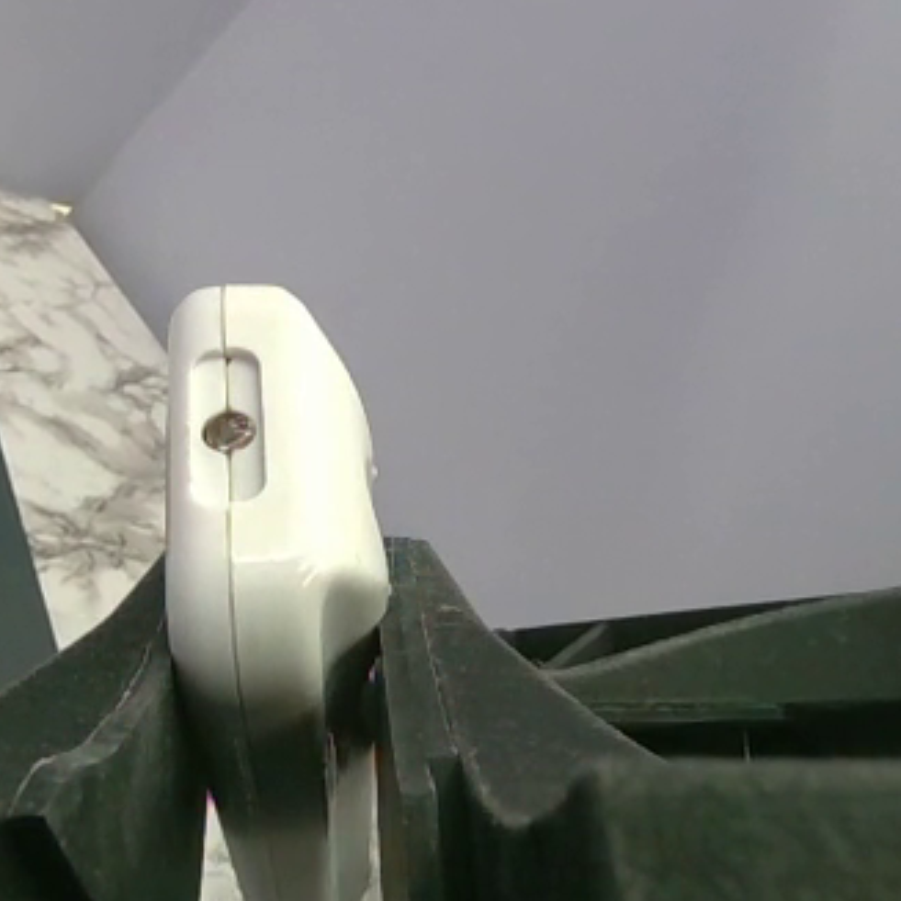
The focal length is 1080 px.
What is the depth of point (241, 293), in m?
0.117
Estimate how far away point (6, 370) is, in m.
0.781
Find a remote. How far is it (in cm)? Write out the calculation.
Location: (271, 502)
Endpoints: (169, 626), (376, 626)
Size in the image = 376 - 169 = 207 px
Physical size ≈ 2.0 cm
Depth = focal length · physical size / size in the image = 1080 · 2.0 / 207 = 10.4 cm
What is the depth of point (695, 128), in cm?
82.8
